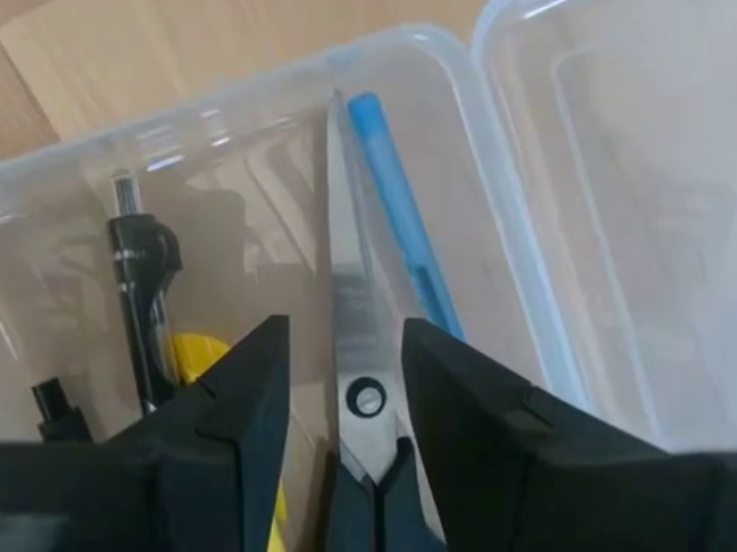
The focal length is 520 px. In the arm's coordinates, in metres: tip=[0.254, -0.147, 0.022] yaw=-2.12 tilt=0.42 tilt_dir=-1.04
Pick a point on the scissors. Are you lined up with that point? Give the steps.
Scissors: pixel (351, 316)
Spot straight below the gripper: (313, 336)
Error right in the image ≈ 0.011 m
Error up in the image ≈ 0.005 m
Image right, in the arm's axes = (cos(yaw), sin(yaw)) = (cos(-2.12), sin(-2.12)) = (-0.522, -0.853)
Image up, in the arm's axes = (-sin(yaw), cos(yaw)) = (0.853, -0.522)
Move = error right × image right + error up × image up = 0.011 × (-0.522, -0.853) + 0.005 × (0.853, -0.522) = (-0.001, -0.012) m
New position = tip + move = (0.254, -0.147) + (-0.001, -0.012) = (0.253, -0.159) m
Length of the move = √((-0.001)² + (-0.012)²) = 0.012 m
Lined up (within 0.02 m)? 0.012 < 0.02, so yes
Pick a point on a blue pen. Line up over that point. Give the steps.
Blue pen: pixel (404, 219)
Spot straight below the gripper: (313, 336)
Error right in the image ≈ 0.025 m
Error up in the image ≈ 0.032 m
Image right, in the arm's axes = (cos(yaw), sin(yaw)) = (cos(-2.12), sin(-2.12)) = (-0.522, -0.853)
Image up, in the arm's axes = (-sin(yaw), cos(yaw)) = (0.853, -0.522)
Move = error right × image right + error up × image up = 0.025 × (-0.522, -0.853) + 0.032 × (0.853, -0.522) = (0.014, -0.038) m
New position = tip + move = (0.254, -0.147) + (0.014, -0.038) = (0.268, -0.185) m
Length of the move = √(0.014² + (-0.038)²) = 0.040 m
Already lined up (within 0.02 m)? 0.040 ≥ 0.02, so no
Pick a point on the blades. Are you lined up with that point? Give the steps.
Blades: pixel (340, 219)
Spot straight below the gripper: (313, 336)
Error right in the image ≈ 0.008 m
Error up in the image ≈ 0.032 m
Image right, in the arm's axes = (cos(yaw), sin(yaw)) = (cos(-2.12), sin(-2.12)) = (-0.522, -0.853)
Image up, in the arm's axes = (-sin(yaw), cos(yaw)) = (0.853, -0.522)
Move = error right × image right + error up × image up = 0.008 × (-0.522, -0.853) + 0.032 × (0.853, -0.522) = (0.023, -0.024) m
New position = tip + move = (0.254, -0.147) + (0.023, -0.024) = (0.277, -0.171) m
Length of the move = √(0.023² + (-0.024)²) = 0.033 m
Lined up (within 0.02 m)? 0.033 ≥ 0.02, so no
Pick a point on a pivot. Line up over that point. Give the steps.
Pivot: pixel (364, 397)
Spot straight below the gripper: (313, 336)
Error right in the image ≈ 0.014 m
Error up in the image ≈ -0.017 m
Image right, in the arm's axes = (cos(yaw), sin(yaw)) = (cos(-2.12), sin(-2.12)) = (-0.522, -0.853)
Image up, in the arm's axes = (-sin(yaw), cos(yaw)) = (0.853, -0.522)
Move = error right × image right + error up × image up = 0.014 × (-0.522, -0.853) + (-0.017) × (0.853, -0.522) = (-0.022, -0.003) m
New position = tip + move = (0.254, -0.147) + (-0.022, -0.003) = (0.232, -0.150) m
Length of the move = √((-0.022)² + (-0.003)²) = 0.022 m
Already lined up (within 0.02 m)? 0.022 ≥ 0.02, so no
